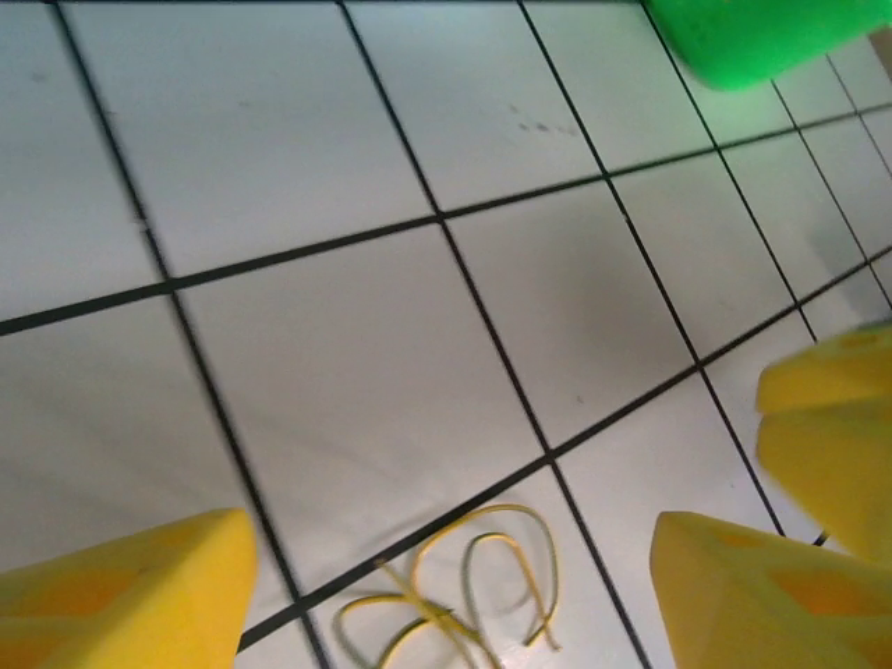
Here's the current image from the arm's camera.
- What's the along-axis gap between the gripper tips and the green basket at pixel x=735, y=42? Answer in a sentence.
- I'd say 26.5 centimetres.
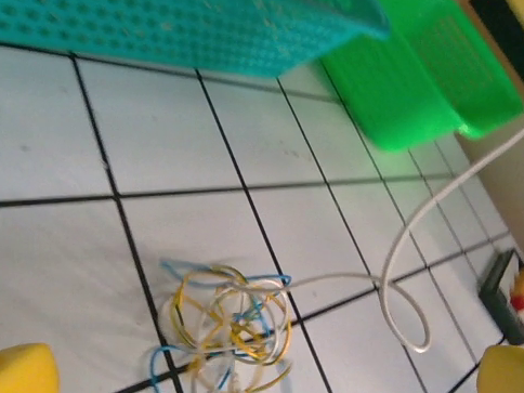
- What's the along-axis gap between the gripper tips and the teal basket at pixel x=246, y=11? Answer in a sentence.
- I'd say 22.8 centimetres.
